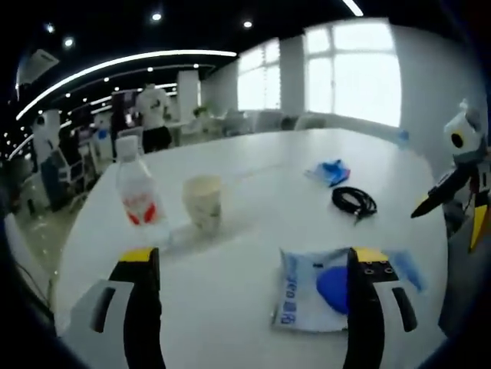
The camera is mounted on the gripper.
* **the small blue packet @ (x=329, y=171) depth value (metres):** 0.431
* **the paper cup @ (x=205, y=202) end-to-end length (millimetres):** 90
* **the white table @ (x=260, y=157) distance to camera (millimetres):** 619
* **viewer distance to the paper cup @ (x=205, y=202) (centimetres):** 22.0
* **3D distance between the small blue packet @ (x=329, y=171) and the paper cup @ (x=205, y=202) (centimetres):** 36.2
